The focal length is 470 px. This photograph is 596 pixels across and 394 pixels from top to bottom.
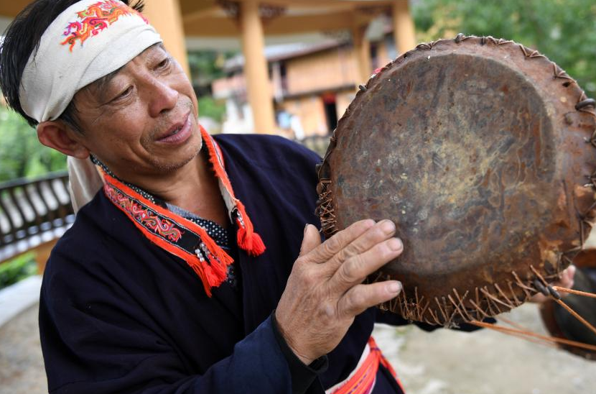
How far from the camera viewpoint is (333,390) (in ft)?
4.29

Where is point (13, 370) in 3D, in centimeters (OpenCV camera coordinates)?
(-235, 143, 408)

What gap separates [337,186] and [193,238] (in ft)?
1.37

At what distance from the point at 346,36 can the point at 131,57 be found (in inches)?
377

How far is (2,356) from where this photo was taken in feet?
14.0

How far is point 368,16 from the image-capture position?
810 cm

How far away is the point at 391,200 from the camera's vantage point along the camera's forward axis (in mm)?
1075

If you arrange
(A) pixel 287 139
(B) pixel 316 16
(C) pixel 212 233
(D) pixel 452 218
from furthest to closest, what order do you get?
(B) pixel 316 16, (A) pixel 287 139, (C) pixel 212 233, (D) pixel 452 218

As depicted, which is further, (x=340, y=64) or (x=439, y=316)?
(x=340, y=64)

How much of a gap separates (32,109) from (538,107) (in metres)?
1.25

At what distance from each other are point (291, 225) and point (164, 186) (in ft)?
1.21

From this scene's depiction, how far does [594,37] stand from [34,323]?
31.6ft

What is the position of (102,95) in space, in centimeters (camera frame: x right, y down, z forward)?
(-48, -25, 118)

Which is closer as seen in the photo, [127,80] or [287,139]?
[127,80]

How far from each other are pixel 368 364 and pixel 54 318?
0.86 m

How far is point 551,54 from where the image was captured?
351 inches

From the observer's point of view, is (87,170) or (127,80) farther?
(87,170)

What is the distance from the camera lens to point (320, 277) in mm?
942

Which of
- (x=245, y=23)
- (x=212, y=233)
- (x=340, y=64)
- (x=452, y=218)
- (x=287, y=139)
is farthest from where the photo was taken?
(x=340, y=64)

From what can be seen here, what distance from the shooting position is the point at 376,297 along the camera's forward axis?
913 millimetres

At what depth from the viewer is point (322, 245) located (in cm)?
96

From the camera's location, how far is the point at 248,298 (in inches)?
47.6

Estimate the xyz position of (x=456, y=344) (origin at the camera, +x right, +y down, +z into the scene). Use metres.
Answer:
(1.27, 1.18, 3.73)
